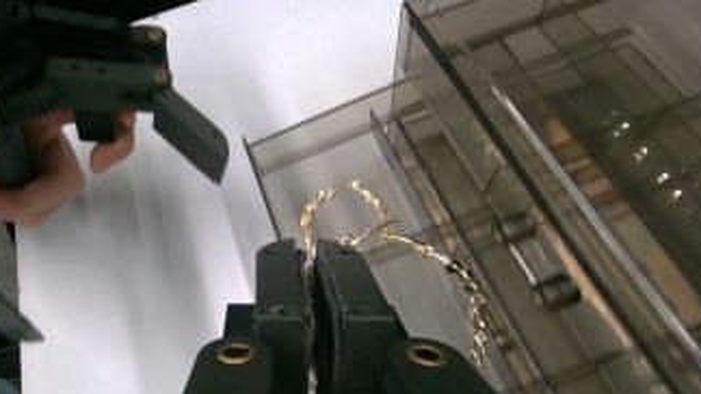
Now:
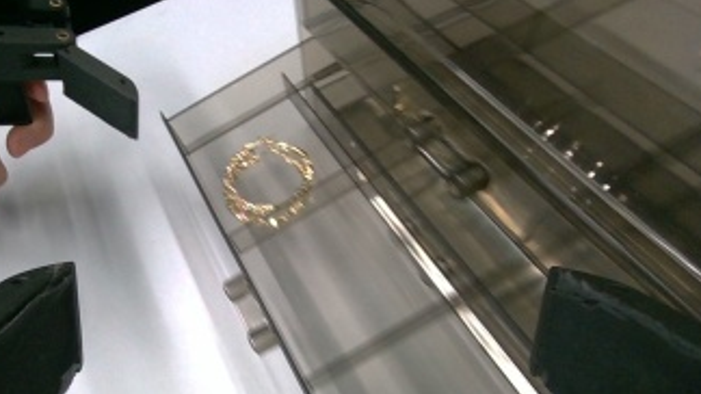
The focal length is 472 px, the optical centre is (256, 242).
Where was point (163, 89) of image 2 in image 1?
[239, 88]
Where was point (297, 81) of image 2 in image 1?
[382, 114]
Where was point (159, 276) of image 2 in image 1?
[218, 290]
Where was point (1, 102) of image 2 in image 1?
[90, 124]
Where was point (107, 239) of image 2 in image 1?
[171, 243]
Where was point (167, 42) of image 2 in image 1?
[248, 34]
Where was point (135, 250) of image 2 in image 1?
[197, 259]
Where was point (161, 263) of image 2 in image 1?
[221, 277]
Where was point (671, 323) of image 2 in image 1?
on the gripper
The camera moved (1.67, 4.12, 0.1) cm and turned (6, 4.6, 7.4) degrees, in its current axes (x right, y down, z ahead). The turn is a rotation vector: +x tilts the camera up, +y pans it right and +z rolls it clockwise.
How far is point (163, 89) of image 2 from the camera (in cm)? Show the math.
Match in image 1: (239, 88)
Lens distortion: small
With the camera's turn undone = (239, 88) rotated by (-6, -4.6, -7.4) degrees = (186, 146)
Parallax in y = 146 − 89 = 57 px
Pixels from centre = 146 − 242 = -96 px
Depth = (focal length × move down − pixels from centre × move ahead) / parallax = (472 × 4.12 − (-96) × 0.1) / 57 = (1944.64 − (-9.6)) / 57 = 1954.24 / 57 = 34.3 cm
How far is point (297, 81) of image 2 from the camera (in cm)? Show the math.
Match in image 1: (382, 114)
Lens distortion: small
With the camera's turn undone = (382, 114) rotated by (-6, -4.6, -7.4) degrees = (326, 155)
Parallax in y = 155 − 81 = 74 px
Pixels from centre = 155 − 242 = -87 px
Depth = (focal length × move down − pixels from centre × move ahead) / parallax = (472 × 4.12 − (-87) × 0.1) / 74 = (1944.64 − (-8.7)) / 74 = 1953.34 / 74 = 26.4 cm
